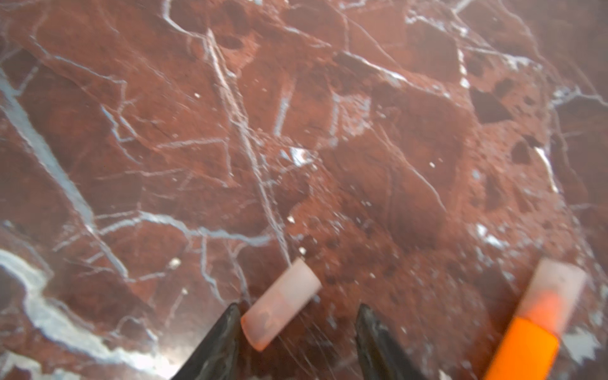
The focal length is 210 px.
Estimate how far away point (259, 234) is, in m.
0.11
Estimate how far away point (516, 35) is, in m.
0.15
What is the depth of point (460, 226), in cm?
11.9
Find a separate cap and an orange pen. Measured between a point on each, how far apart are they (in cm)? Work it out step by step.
Separate cap: pixel (294, 288), depth ≈ 10.1 cm
Orange pen: pixel (528, 347), depth ≈ 9.7 cm
Difference across the image ≈ 11.0 cm
Depth difference = 10.1 - 9.7 = 0.4 cm
Straight-line distance = sqrt(difference across the image^2 + depth difference^2) = sqrt(11.0^2 + 0.4^2) = 11.0 cm
